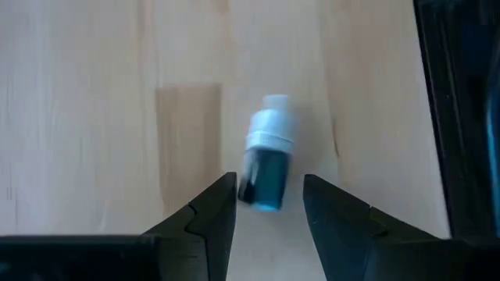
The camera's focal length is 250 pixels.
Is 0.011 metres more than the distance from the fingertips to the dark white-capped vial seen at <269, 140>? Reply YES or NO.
NO
